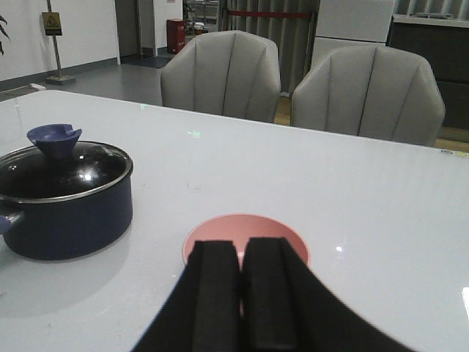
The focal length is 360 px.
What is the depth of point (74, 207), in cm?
40.4
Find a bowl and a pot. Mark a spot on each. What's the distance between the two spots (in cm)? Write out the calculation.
Bowl: at (235, 227), depth ≈ 43.4 cm
Pot: at (66, 194), depth ≈ 40.2 cm
Gap in the image plane ≈ 19.3 cm
Depth gap = 43.4 − 40.2 = 3.2 cm
Distance = √(gap in the image plane² + depth gap²) = √(19.3² + 3.2²) = 19.6 cm
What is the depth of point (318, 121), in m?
1.181
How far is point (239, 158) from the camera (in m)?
0.741
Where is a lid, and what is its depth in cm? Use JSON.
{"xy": [33, 177], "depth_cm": 43.1}
